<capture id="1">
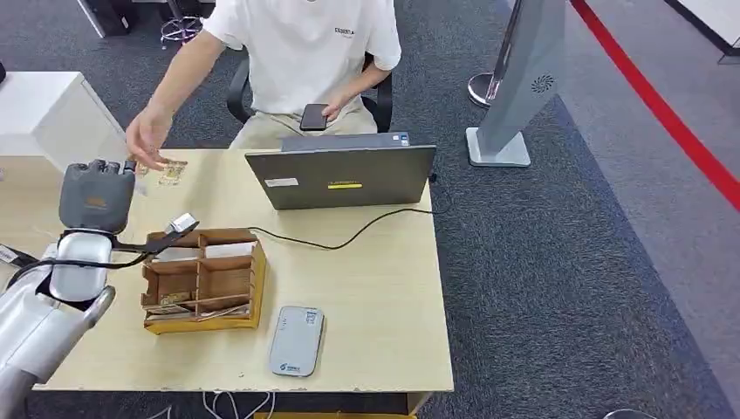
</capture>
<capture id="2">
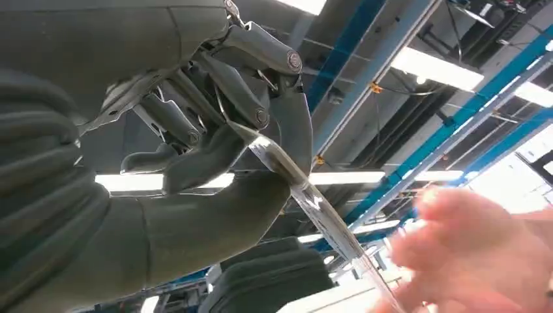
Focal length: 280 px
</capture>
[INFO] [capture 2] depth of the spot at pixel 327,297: 34.6 cm
